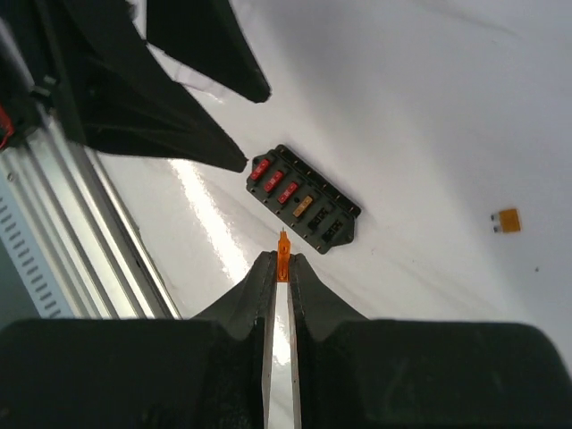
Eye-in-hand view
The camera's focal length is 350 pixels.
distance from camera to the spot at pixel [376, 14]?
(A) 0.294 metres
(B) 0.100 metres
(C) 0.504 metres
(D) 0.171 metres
(A) 0.294 metres
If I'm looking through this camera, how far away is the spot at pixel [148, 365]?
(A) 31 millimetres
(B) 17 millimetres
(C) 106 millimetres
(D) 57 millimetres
(A) 31 millimetres
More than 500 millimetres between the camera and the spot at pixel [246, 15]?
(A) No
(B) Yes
(A) No
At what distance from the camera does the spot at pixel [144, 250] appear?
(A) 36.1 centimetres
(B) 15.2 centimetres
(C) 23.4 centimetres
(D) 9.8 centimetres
(A) 36.1 centimetres
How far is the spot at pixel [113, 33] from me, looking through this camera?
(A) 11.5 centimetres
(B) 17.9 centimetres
(A) 11.5 centimetres
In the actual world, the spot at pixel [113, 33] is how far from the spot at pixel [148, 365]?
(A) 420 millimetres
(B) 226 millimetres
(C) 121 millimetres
(C) 121 millimetres
